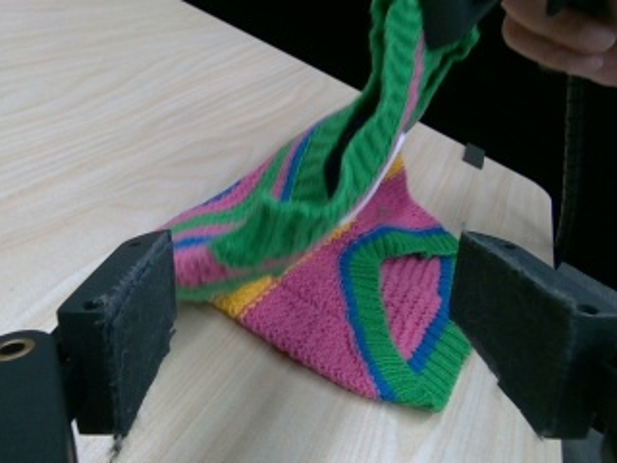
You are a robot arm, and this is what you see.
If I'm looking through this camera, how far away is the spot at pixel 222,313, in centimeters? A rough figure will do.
19
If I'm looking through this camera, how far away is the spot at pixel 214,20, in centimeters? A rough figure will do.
48
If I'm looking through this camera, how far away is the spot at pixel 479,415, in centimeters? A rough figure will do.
20
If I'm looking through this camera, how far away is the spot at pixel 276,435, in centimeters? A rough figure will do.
16
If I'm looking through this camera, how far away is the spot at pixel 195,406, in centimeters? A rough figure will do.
16
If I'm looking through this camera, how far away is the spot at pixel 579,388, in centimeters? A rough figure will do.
7
